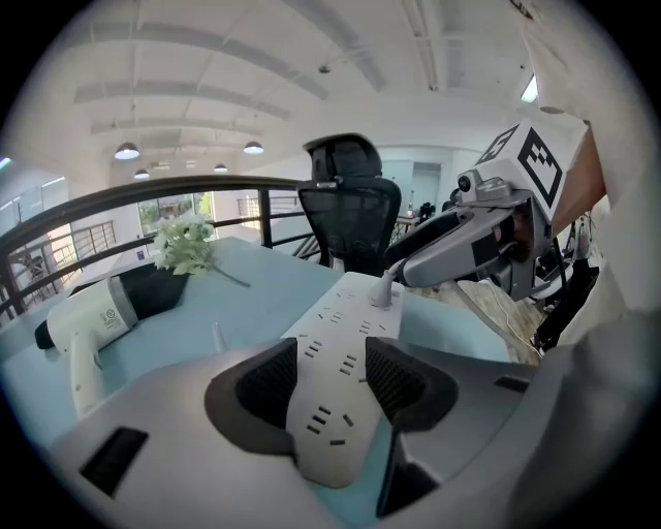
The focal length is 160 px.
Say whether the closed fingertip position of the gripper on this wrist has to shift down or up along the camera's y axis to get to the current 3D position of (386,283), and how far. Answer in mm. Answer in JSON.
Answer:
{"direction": "up", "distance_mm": 31}

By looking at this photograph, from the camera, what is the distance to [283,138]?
13.093 feet

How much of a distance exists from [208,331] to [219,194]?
6.994 m

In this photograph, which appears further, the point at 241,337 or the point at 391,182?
the point at 391,182

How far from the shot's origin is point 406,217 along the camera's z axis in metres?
1.921

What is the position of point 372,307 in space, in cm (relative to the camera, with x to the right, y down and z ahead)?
(4.0, 4.8, 15.6)

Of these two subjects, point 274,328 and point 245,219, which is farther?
point 245,219

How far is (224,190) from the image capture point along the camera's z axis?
2.101ft

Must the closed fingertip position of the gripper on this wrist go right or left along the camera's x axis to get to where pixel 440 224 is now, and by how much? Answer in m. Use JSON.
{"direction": "right", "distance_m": 0.112}

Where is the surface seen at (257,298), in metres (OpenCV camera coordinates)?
(-0.113, 0.055, 0.215)

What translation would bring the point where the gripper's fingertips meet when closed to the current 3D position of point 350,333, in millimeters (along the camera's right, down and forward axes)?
(6, 6, 11)

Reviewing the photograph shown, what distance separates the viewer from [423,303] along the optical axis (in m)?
0.216

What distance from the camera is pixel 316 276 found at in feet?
0.951

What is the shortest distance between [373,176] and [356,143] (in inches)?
5.14

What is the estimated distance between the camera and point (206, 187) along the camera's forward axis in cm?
55.2

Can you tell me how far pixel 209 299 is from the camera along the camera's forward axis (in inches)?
7.75

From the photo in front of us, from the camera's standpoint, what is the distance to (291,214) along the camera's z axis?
3.562ft

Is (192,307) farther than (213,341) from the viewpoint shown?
Yes

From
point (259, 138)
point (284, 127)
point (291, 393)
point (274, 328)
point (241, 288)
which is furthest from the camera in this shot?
point (259, 138)

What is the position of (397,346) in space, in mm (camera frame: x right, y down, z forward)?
(36, 48, 78)

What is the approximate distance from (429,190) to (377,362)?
5.749m

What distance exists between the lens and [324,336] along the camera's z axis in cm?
12.6

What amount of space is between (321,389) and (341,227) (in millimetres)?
682

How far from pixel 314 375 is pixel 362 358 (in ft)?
0.119

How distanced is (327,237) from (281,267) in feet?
1.735

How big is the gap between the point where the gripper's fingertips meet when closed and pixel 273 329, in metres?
0.098

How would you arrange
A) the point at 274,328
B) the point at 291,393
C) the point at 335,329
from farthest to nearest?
the point at 274,328
the point at 335,329
the point at 291,393
